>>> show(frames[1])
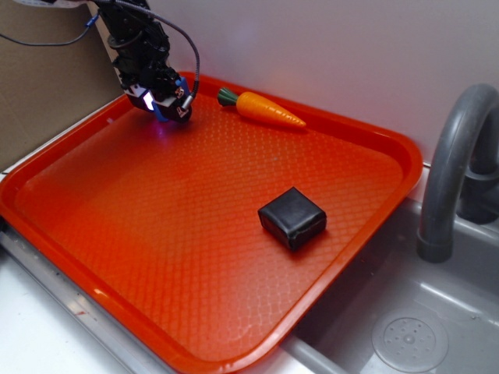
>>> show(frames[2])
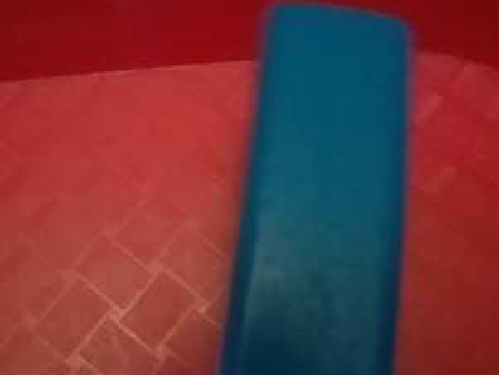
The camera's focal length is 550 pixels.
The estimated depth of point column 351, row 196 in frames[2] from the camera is 7cm.
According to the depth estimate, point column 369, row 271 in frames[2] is 7cm from the camera.
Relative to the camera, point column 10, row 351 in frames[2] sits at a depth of 7cm.
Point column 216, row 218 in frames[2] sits 8cm from the camera.
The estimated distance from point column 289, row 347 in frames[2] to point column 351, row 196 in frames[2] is 2cm.
